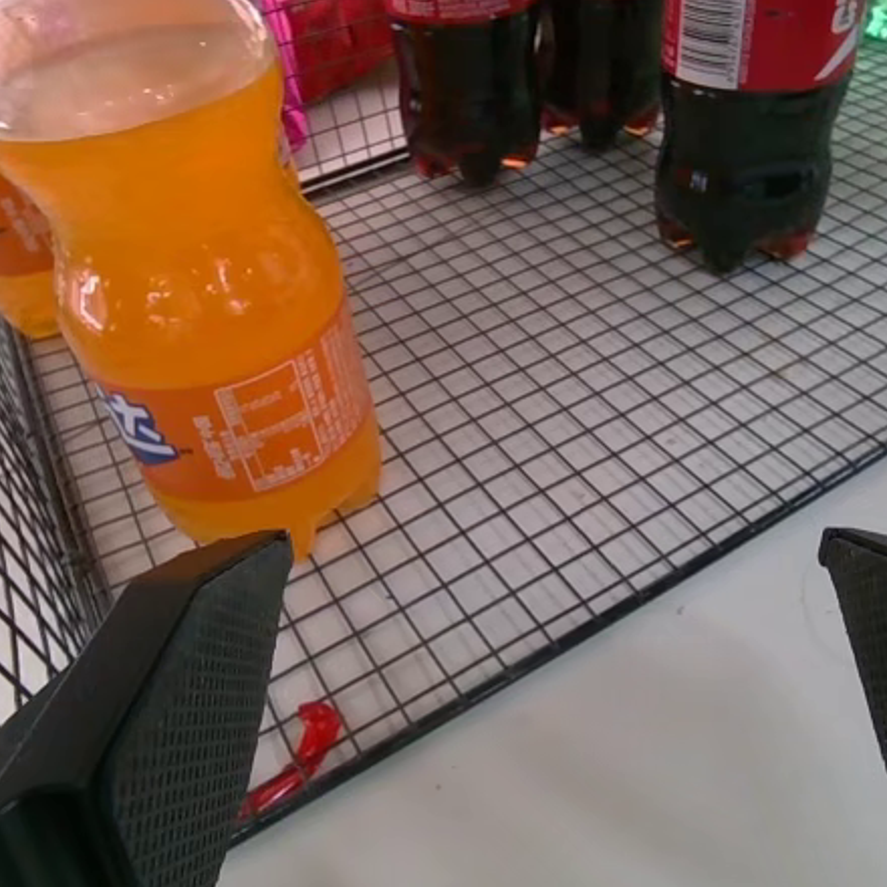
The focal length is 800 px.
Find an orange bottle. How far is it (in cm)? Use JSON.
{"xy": [194, 297], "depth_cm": 15.9}
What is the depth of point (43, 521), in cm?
22.9
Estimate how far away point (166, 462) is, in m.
0.187
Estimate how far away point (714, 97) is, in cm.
24.7
